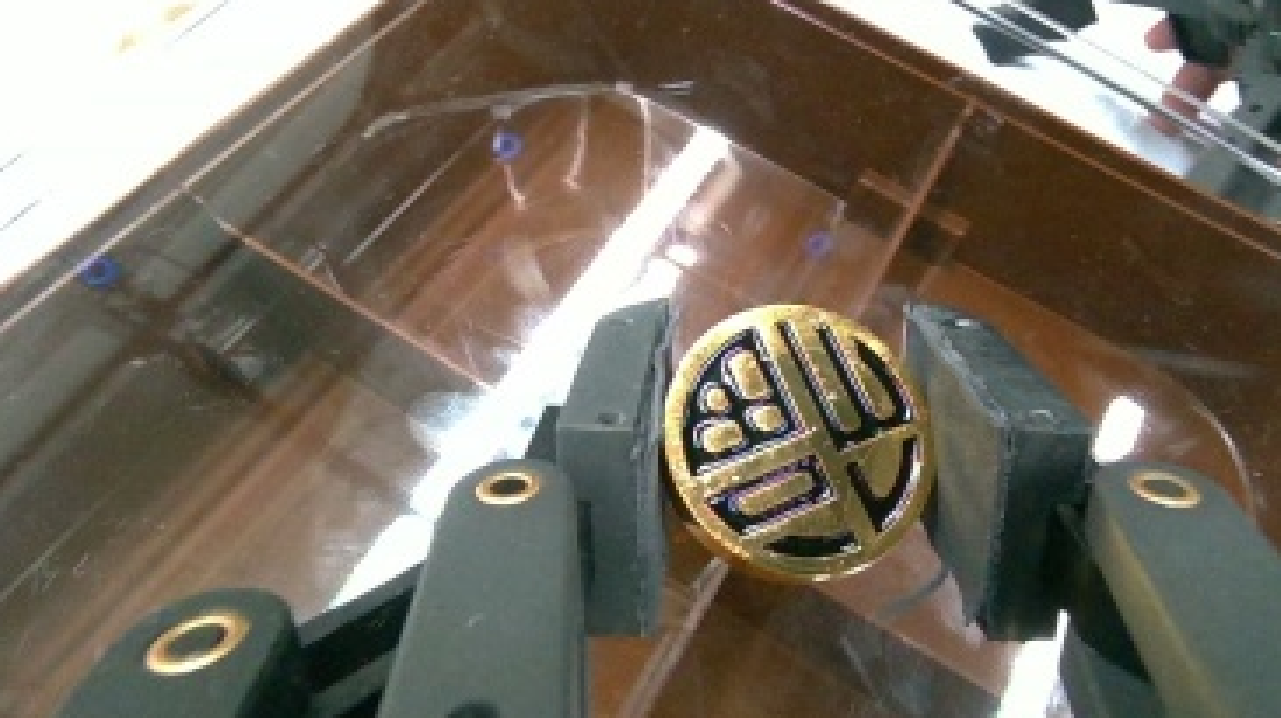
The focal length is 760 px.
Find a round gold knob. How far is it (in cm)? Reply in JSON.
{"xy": [796, 439], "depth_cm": 8.9}
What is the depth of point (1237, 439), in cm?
20.8
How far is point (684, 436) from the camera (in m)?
0.089
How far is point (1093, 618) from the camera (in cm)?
6.9
